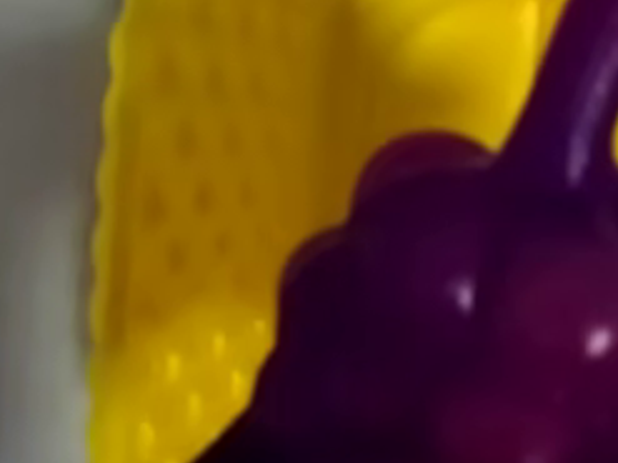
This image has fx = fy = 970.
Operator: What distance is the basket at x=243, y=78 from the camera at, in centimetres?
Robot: Around 25.6 cm.
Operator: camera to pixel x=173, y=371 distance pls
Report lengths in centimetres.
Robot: It's roughly 24.2 cm from the lens.
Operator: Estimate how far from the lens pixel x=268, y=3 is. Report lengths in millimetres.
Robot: Its depth is about 256 mm.
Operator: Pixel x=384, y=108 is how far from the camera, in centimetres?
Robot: Estimated at 29.7 cm.
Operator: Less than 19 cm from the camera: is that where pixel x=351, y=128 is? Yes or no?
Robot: No
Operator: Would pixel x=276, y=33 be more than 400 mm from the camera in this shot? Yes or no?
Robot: No
